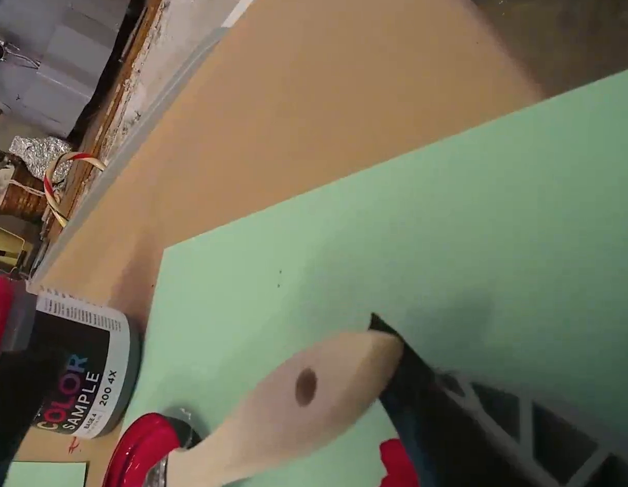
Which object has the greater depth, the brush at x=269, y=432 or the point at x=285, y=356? The point at x=285, y=356 sits farther back.
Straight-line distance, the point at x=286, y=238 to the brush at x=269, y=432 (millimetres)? My estimate is 91 mm.
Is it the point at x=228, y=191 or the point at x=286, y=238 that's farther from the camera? The point at x=228, y=191 is further away.
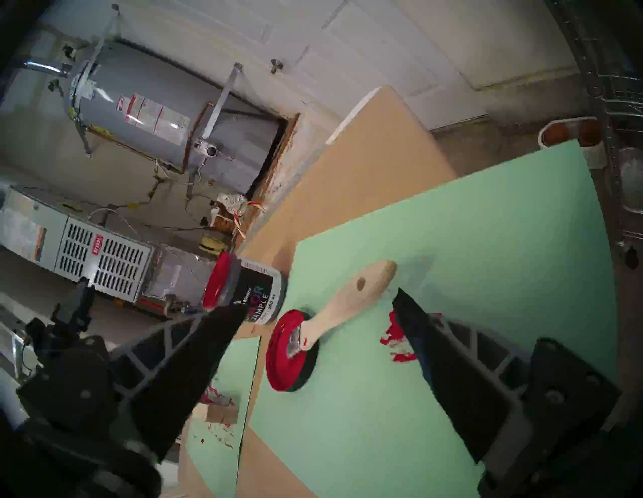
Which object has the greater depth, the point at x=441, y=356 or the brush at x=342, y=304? The brush at x=342, y=304 sits farther back.
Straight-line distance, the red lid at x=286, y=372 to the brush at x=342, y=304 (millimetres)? My estimate is 111 mm.
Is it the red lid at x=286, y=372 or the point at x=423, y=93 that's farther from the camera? The point at x=423, y=93 is further away.
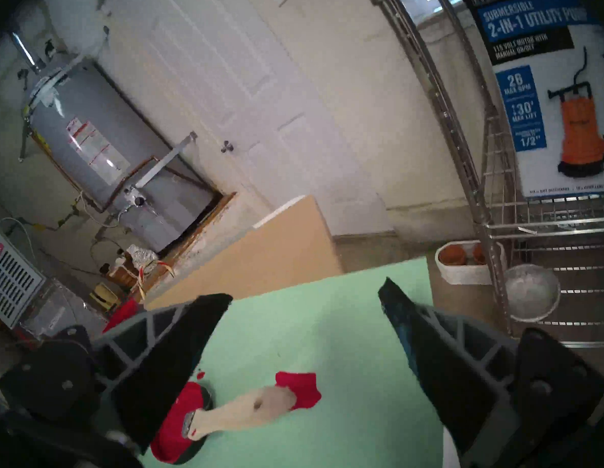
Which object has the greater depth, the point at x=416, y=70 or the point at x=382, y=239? The point at x=382, y=239 sits farther back.
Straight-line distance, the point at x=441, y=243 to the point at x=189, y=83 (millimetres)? My estimate is 1521 mm.
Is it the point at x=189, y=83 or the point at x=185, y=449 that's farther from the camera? The point at x=189, y=83 is further away.
